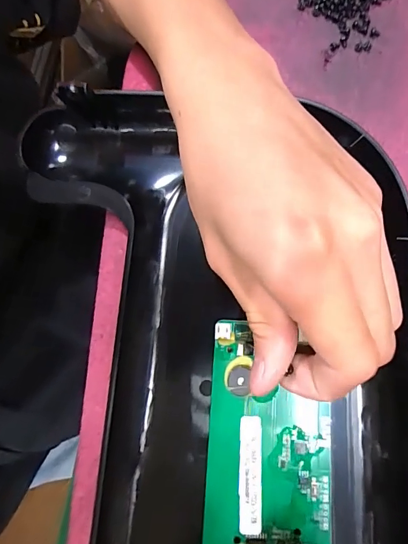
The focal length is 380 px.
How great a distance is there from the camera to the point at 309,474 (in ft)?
0.667

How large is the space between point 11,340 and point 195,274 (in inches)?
6.89

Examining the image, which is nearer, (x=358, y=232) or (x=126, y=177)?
(x=358, y=232)

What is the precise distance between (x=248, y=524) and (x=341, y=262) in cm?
15.1

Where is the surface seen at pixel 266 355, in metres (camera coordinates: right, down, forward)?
(0.025, 0.029, 0.149)

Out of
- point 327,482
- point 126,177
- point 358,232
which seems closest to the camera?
point 358,232

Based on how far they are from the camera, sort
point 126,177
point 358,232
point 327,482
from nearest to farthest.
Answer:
point 358,232 < point 327,482 < point 126,177

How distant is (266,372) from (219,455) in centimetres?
8.3

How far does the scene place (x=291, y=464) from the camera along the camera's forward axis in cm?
20.4

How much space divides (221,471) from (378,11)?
0.947ft

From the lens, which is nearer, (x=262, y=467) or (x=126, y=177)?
(x=262, y=467)

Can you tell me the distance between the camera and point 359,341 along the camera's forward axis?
12.0 cm

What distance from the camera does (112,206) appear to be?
0.705 ft

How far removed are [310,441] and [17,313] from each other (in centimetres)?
28.0

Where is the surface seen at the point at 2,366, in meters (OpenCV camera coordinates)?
(-0.170, 0.076, 0.381)

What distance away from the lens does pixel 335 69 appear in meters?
0.220

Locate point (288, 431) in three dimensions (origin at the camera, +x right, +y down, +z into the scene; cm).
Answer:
(4.4, 7.6, 20.5)

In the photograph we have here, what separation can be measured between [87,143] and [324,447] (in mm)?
209

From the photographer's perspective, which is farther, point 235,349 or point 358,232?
point 235,349

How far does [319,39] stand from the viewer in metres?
0.220

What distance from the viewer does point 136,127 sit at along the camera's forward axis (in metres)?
0.220

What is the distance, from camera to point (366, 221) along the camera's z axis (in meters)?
0.115

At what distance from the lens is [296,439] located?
0.204 m
